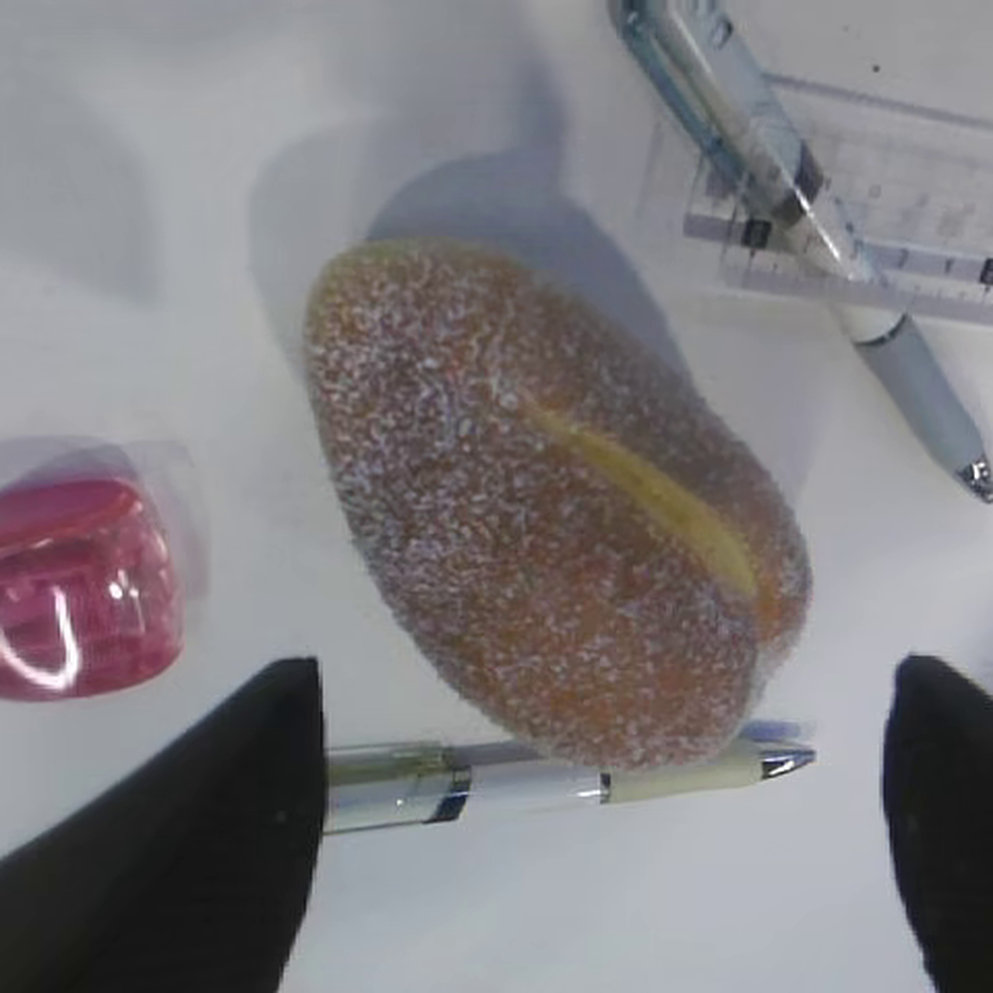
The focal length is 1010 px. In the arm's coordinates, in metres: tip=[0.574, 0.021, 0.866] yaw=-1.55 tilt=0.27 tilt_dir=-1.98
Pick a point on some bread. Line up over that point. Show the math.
Bread: pixel (572, 536)
Spot straight below the gripper: (560, 604)
Gap right in the picture ≈ 0.002 m
Gap up in the picture ≈ 0.009 m
Picture right, in the arm's axes = (cos(yaw), sin(yaw)) = (cos(-1.55), sin(-1.55)) = (0.021, -1.000)
Picture up, in the arm's axes = (-sin(yaw), cos(yaw)) = (1.000, 0.021)
Move = gap right × picture right + gap up × picture up = 0.002 × (0.021, -1.000) + 0.009 × (1.000, 0.021) = (0.009, -0.002) m
New position = tip + move = (0.574, 0.021) + (0.009, -0.002) = (0.583, 0.019) m
Distance to move = √(0.009² + (-0.002)²) = 0.009 m
Lined up before the move (within 0.02 m)? 0.009 < 0.02, so yes
